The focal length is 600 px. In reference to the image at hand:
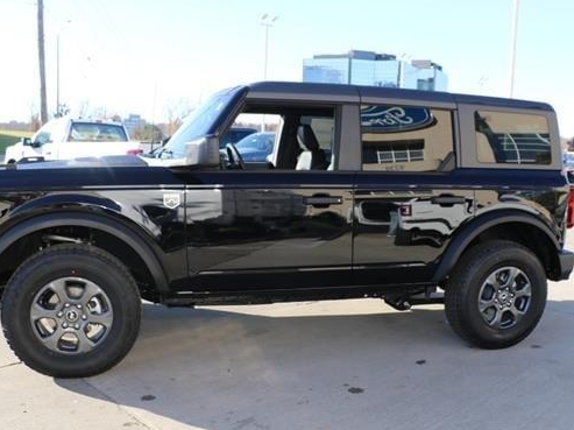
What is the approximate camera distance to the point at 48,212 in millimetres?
3764

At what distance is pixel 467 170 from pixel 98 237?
2.73 m

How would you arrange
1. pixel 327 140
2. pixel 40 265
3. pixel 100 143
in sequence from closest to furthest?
pixel 40 265 < pixel 327 140 < pixel 100 143

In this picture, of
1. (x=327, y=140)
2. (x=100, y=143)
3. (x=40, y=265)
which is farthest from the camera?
(x=100, y=143)

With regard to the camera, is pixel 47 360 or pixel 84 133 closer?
pixel 47 360

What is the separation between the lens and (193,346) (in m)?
4.54

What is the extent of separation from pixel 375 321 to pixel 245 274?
173 cm

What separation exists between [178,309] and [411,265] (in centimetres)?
229

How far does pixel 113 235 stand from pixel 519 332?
3141 millimetres

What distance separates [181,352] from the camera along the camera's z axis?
441cm

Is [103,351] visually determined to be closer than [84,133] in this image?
Yes

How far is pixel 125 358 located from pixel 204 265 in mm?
944

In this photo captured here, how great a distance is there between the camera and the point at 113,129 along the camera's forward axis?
14.8 meters

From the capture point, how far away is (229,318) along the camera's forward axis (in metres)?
5.24

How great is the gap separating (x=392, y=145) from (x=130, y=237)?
1962mm

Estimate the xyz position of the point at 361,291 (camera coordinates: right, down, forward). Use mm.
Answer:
(551, 569, 4386)

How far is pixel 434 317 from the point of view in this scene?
550 centimetres

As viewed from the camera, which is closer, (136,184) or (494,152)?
(136,184)

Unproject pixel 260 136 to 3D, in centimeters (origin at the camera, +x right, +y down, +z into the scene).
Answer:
(-40, -118, 903)

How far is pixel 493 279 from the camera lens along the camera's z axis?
14.9 ft

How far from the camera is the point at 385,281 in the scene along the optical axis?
174 inches

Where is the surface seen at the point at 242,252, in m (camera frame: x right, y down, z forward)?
(-0.30, 0.25, 4.05)

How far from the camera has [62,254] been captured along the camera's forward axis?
3.80 metres
